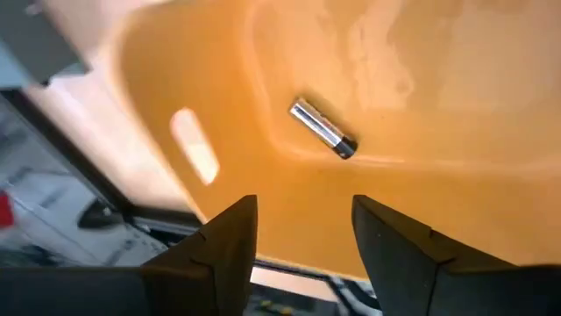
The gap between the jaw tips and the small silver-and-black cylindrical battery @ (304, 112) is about 3.1 inches.
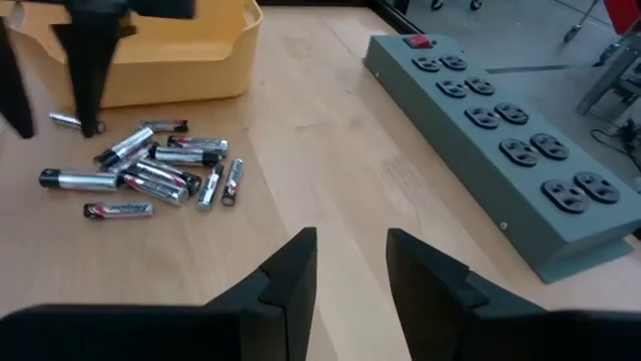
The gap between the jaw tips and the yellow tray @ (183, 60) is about 9.9 inches.
